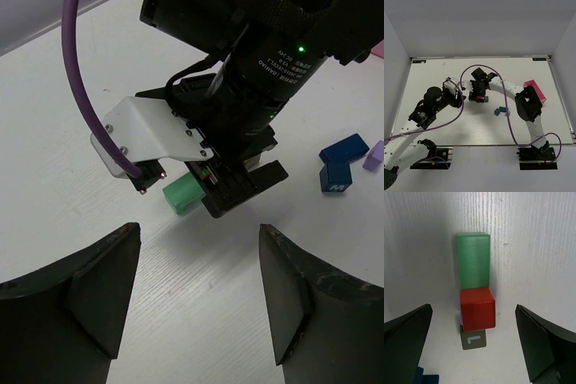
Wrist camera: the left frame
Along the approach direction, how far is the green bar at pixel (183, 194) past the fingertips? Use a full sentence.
Along where the gripper points, the separation between its tips and the green bar at pixel (183, 194) is 16.0 cm.
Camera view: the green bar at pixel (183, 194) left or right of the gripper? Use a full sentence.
To line up with the green bar at pixel (183, 194), the gripper must shift left.
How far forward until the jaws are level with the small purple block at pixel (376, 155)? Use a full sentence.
For the fingertips to be even with the small purple block at pixel (376, 155), the arm must advance 21.1 cm.
